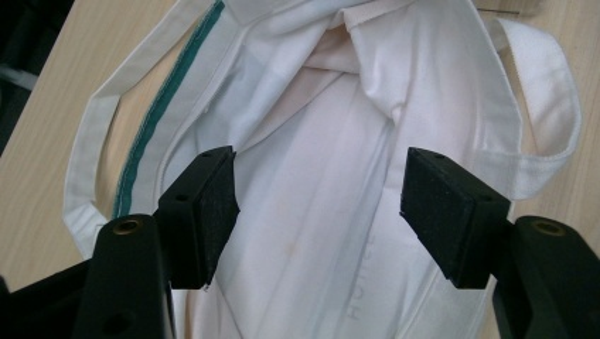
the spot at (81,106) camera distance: 32.9 centimeters
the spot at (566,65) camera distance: 17.6 centimeters
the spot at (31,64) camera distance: 129.5 centimeters
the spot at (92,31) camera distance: 34.8 centimeters
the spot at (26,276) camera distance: 30.3 centimeters
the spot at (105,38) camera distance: 34.0 centimeters
